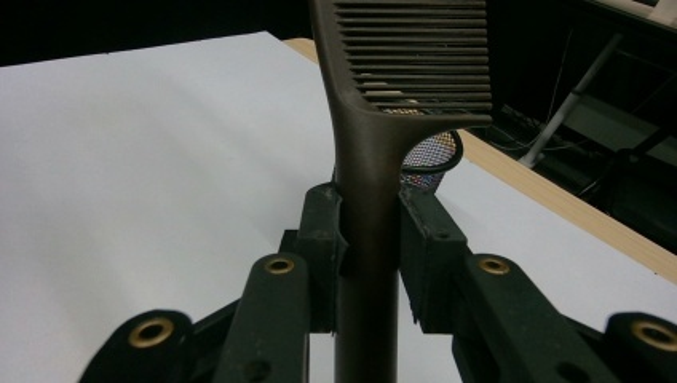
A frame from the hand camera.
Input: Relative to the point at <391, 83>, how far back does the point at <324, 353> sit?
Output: 138mm
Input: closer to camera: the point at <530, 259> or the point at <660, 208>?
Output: the point at <530, 259>
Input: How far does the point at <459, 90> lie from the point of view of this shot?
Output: 85mm
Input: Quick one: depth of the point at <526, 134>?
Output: 1823mm
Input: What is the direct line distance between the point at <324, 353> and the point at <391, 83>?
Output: 191mm
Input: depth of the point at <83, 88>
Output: 373mm
